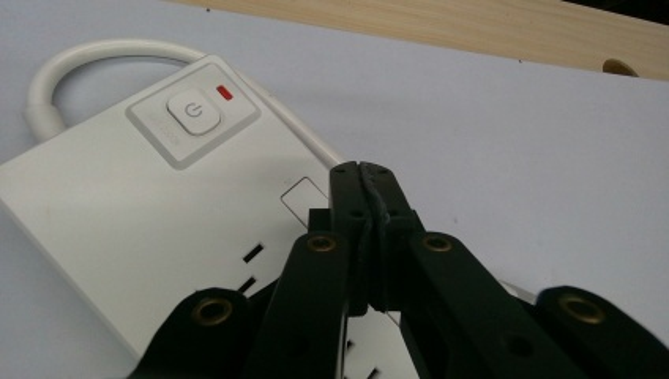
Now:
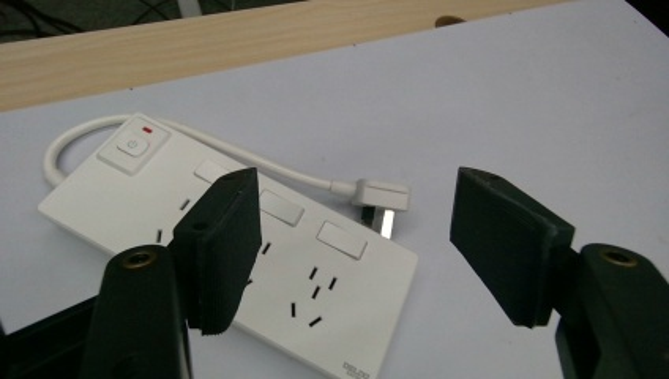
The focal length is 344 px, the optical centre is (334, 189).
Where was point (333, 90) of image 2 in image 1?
[485, 117]
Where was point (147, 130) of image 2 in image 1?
[224, 93]
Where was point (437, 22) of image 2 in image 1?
[605, 66]
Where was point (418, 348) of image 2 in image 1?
out of view
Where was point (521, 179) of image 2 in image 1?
out of view
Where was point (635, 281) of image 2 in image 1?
on the gripper
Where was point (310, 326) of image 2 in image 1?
out of view
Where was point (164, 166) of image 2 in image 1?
[237, 168]
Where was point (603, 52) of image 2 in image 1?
out of view
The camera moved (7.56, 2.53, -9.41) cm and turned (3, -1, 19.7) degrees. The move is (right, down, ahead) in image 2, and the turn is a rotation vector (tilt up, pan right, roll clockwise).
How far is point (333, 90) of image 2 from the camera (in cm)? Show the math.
Same point in image 1: (485, 117)
Lens distortion: small
With the camera's turn undone = (485, 117) rotated by (-3, 1, -19.7) degrees = (460, 88)
Parallax in x = 460 - 333 = 127 px
Pixels from centre = 460 - 334 = 126 px
Depth = (focal length * move right - pixels from centre * move ahead) / parallax = (344 * 7.56 - 126 * (-9.41)) / 127 = (2600.64 - (-1185.66)) / 127 = 3786.3 / 127 = 29.8 cm
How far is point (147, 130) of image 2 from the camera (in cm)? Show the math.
Same point in image 1: (224, 93)
Lens distortion: small
With the camera's turn undone = (224, 93) rotated by (-3, 1, -19.7) degrees = (209, 153)
Parallax in x = 209 - 147 = 62 px
Pixels from centre = 209 - 334 = -125 px
Depth = (focal length * move right - pixels from centre * move ahead) / parallax = (344 * 7.56 - (-125) * (-9.41)) / 62 = (2600.64 - 1176.25) / 62 = 1424.39 / 62 = 23.0 cm
